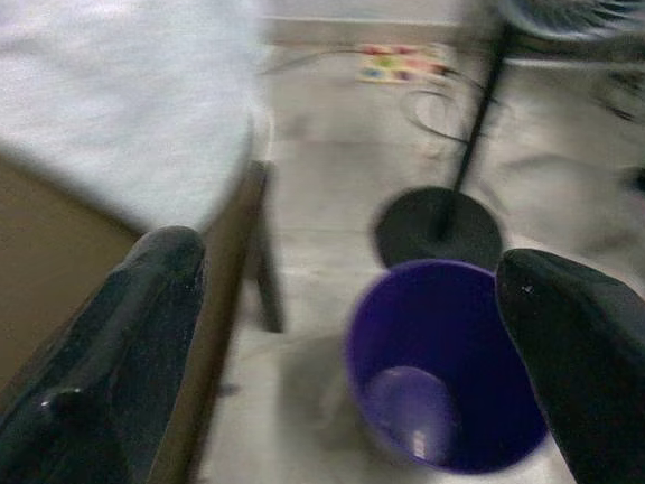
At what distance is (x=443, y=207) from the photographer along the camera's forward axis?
890 mm

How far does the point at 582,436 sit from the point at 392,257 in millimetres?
880

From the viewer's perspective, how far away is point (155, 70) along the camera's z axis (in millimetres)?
227

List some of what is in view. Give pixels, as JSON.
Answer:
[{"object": "dark table", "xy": [63, 300]}, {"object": "bin", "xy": [442, 355]}]

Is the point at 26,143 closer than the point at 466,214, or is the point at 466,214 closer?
the point at 26,143

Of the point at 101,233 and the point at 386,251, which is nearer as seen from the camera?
the point at 101,233

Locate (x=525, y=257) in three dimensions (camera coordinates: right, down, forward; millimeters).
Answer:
(42, 3, 95)

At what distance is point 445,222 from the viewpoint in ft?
2.996

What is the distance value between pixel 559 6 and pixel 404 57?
2.994ft

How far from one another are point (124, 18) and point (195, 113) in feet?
0.179

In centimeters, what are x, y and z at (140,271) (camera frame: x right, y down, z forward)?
(-3.1, 0.5, 7.7)

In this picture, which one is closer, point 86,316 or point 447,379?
point 86,316

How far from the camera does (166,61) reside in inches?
9.17

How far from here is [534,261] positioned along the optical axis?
9.1cm

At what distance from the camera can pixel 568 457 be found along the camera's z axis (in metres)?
0.077

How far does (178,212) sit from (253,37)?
14.6 centimetres

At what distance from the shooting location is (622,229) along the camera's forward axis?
1.016 meters

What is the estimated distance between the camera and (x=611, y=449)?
2.62 inches
